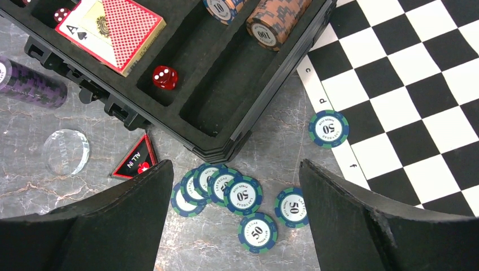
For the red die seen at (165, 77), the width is 0.023 m.
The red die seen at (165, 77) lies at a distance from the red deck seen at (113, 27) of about 0.069 m.
